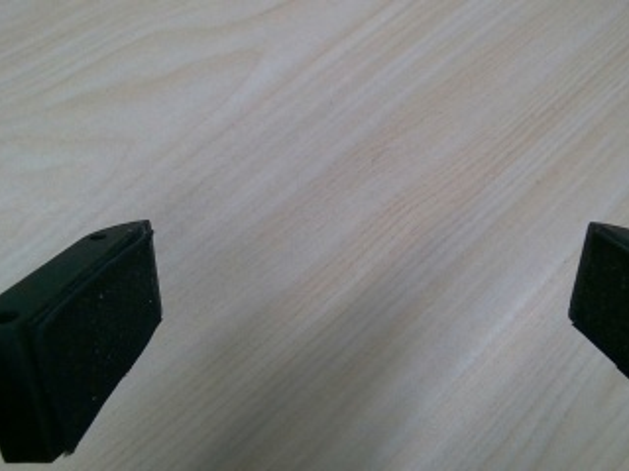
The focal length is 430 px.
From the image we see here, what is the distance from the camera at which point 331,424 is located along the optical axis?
123 millimetres

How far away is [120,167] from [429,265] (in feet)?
0.346

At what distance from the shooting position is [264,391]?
0.405 ft

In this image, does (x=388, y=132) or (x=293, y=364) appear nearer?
(x=293, y=364)

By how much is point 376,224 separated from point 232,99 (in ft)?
0.220

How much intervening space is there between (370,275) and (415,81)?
3.16 inches

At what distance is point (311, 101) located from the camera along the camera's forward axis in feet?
0.508

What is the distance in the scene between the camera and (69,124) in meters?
0.141

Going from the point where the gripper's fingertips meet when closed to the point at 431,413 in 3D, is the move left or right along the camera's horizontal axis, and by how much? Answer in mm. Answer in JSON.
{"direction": "right", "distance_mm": 20}

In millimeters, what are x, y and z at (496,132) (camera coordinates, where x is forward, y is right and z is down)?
(161, 70, -40)

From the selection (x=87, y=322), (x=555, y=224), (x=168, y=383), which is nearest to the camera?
(x=87, y=322)

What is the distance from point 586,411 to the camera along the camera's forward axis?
0.132 m

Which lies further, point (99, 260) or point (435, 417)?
point (435, 417)

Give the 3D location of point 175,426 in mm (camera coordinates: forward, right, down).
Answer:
(118, -38, 53)

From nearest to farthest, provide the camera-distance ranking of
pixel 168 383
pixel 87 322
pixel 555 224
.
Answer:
pixel 87 322
pixel 168 383
pixel 555 224

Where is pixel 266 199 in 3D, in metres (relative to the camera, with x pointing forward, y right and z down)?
(0.141, -0.016, -0.012)

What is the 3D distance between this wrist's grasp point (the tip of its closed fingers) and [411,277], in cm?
3.3

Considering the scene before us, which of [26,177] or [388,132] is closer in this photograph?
[26,177]

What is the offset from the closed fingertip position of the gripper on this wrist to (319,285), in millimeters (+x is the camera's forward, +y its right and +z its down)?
(23, -14, 9)

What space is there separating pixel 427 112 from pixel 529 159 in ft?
0.143

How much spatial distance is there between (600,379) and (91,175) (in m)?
0.178

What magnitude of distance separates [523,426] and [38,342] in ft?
0.431

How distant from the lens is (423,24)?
173 millimetres

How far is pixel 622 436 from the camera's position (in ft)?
0.428

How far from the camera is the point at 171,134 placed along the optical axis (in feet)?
0.473

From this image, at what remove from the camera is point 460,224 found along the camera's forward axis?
0.483 ft

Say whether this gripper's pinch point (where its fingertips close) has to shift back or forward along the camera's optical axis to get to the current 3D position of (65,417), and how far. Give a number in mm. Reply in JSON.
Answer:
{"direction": "back", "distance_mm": 47}
